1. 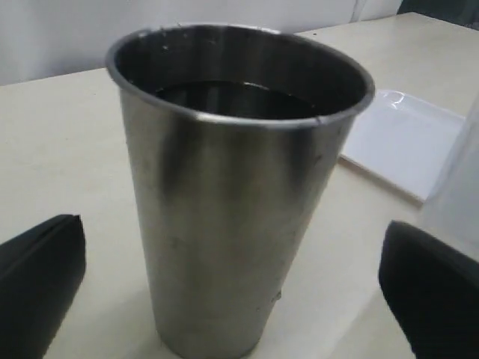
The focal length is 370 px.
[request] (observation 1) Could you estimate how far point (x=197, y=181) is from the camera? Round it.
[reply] 11cm
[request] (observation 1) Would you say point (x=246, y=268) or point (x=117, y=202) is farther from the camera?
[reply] point (x=117, y=202)
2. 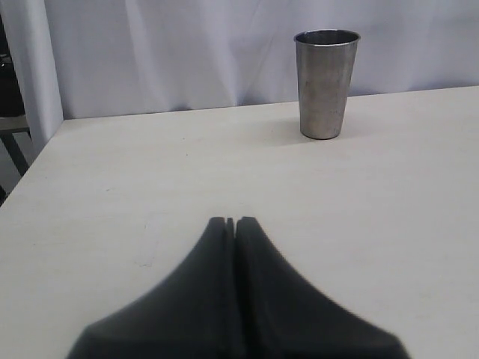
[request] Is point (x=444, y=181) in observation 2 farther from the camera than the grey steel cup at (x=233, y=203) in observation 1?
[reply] yes
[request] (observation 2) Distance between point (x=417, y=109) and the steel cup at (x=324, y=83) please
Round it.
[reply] 22cm
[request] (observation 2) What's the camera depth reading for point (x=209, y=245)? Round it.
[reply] 9cm
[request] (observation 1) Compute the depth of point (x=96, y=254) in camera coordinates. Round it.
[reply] 23cm
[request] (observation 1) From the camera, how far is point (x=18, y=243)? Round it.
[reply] 9cm
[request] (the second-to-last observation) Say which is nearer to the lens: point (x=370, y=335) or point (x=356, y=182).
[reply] point (x=370, y=335)
